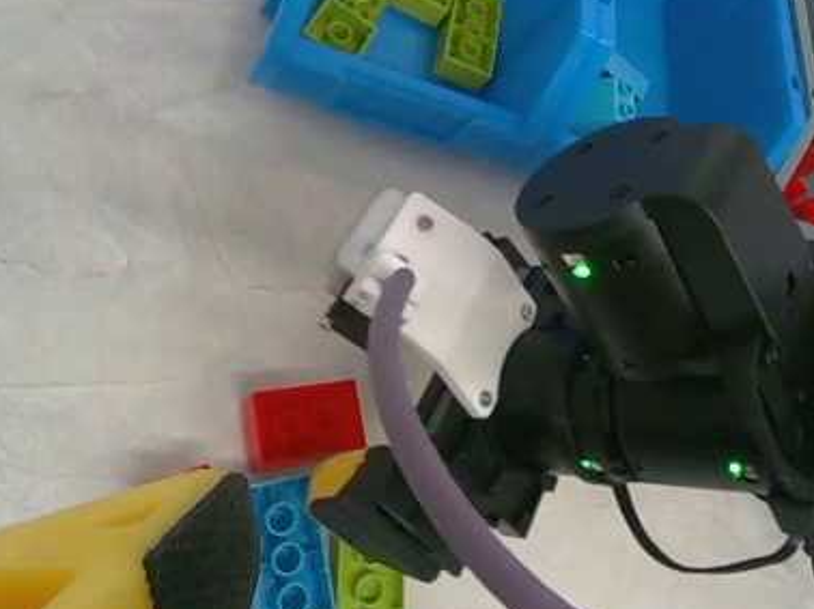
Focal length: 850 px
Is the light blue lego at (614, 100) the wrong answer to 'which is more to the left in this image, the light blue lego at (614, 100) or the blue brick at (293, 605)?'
Yes.
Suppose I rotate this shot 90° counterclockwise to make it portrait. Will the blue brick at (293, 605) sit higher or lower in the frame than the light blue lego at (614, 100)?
Lower.
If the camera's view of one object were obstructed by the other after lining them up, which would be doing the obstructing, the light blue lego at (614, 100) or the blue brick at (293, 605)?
The blue brick.
